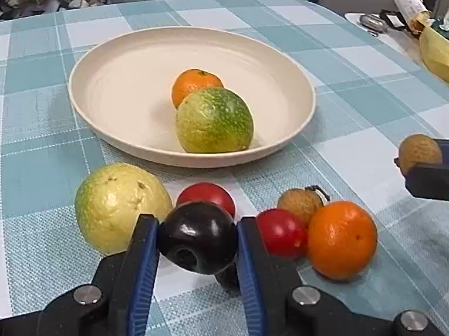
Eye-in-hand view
Input: For a robot that picked up the speckled green fruit at column 214, row 121, which way would it carry it to reach the cream round plate at column 120, row 86, left or right in the frame?
Output: Left
Input: is the speckled green fruit at column 214, row 121 narrow enough for a gripper opening of 10 centimetres? Return a boolean.
Output: True
